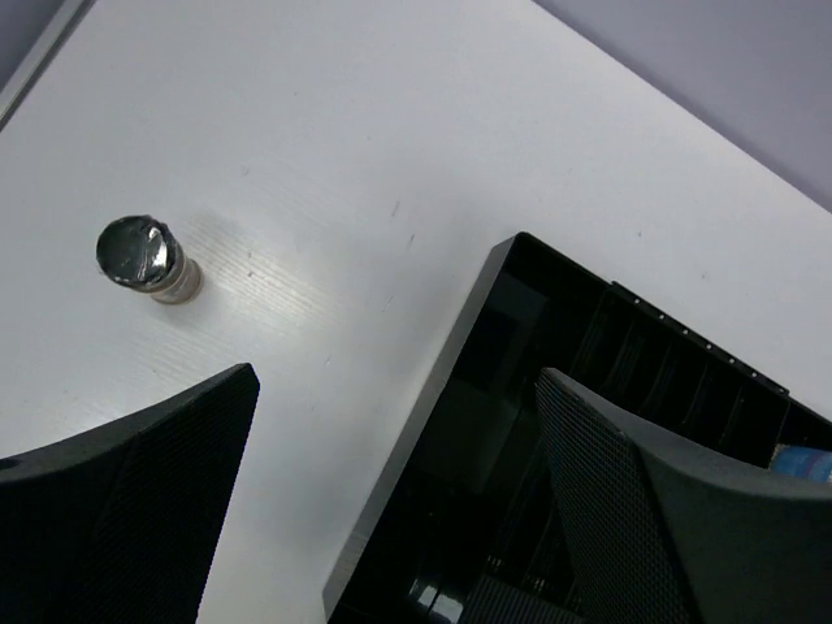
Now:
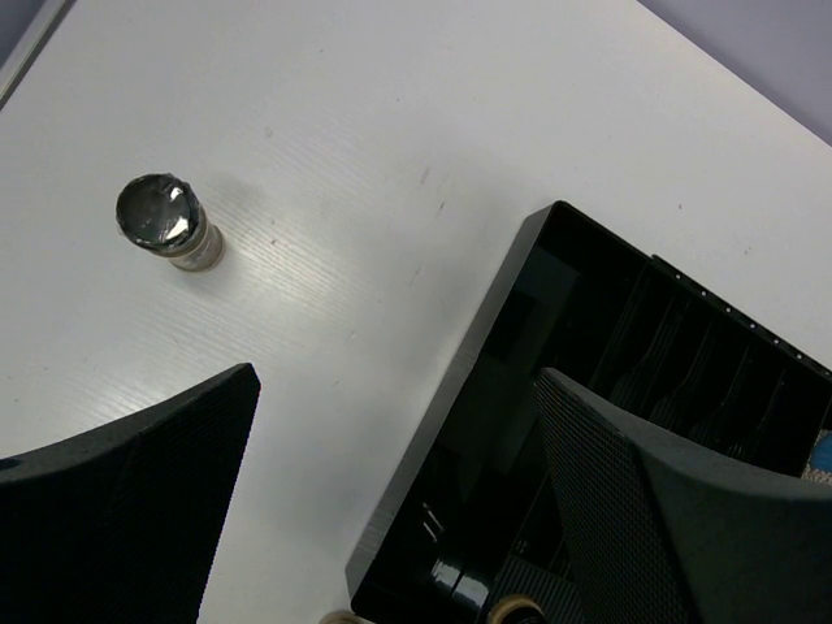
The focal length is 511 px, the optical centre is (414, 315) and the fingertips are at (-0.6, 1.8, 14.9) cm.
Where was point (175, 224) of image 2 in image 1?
[153, 262]
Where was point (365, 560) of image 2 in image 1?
[341, 583]
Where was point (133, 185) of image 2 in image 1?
[112, 226]
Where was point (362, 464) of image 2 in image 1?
[337, 487]
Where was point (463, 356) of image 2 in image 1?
[435, 381]
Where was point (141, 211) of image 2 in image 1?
[120, 251]
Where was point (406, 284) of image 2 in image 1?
[379, 312]
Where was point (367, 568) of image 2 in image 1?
[342, 590]
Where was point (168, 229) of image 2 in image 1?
[146, 267]
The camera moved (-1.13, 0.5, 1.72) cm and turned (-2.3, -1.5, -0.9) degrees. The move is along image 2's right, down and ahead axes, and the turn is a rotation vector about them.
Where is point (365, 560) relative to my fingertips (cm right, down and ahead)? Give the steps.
Match in image 1: (341, 583)
Lens distortion: small, but there's too little parallax to triangulate reliably
Estimated depth ≈ 35.3 cm
Right of the camera ≈ -3.4 cm
Down from the camera ≈ 17.1 cm
From the fingertips = (right, down, depth) - fingertips = (-3.4, 17.1, 35.3) - (-0.6, 1.8, 14.9) = (-2.8, 15.3, 20.4) cm
If I closed now, would that point be between the fingertips? no
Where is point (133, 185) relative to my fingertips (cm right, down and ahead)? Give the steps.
Match in image 1: (112, 226)
Lens distortion: small
Corrected for the turn = (112, 226) rotated by (2.3, 1.5, 0.9) degrees = (129, 202)
Shift in y = 202 - 185 = 17 px
Pixels from centre = 202 - 315 = -113 px
Depth = (focal length · move down - pixels from centre · move ahead) / shift = (511 · 0.5 - (-113) · 1.72) / 17 = (255.5 - (-194.36)) / 17 = 449.86 / 17 = 26.5 cm
Right of the camera = (x - centre x) · depth / focal length = (133 - 414) · 26.5 / 511 = -14.6 cm
Down from the camera = (y - centre y) · depth / focal length = (185 - 315) · 26.5 / 511 = -6.7 cm
From the fingertips = (right, down, depth) - fingertips = (-14.6, -6.7, 26.5) - (-0.6, 1.8, 14.9) = (-14.0, -8.5, 11.6) cm
If I closed now, would that point be between the fingertips? no
